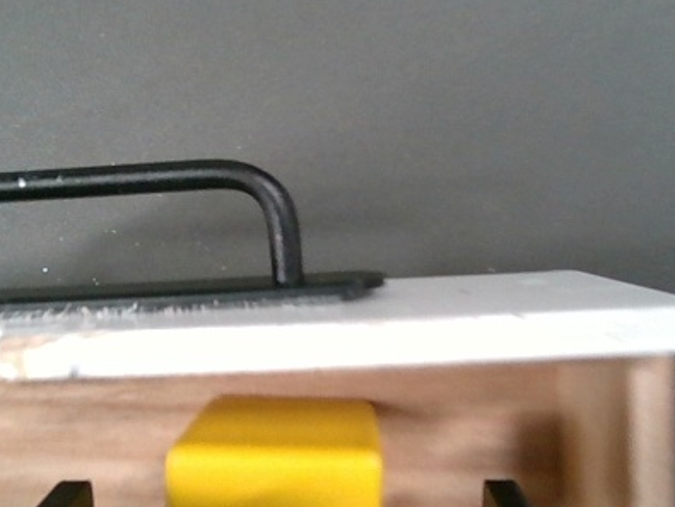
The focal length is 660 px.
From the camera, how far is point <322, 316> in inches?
around 5.6 inches
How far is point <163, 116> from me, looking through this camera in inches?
around 12.0 inches
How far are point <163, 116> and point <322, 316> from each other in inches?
around 7.7 inches
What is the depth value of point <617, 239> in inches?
around 12.3 inches
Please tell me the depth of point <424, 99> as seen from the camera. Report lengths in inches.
around 12.0 inches
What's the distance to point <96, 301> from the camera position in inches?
around 6.2 inches
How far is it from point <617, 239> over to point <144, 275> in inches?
around 8.8 inches
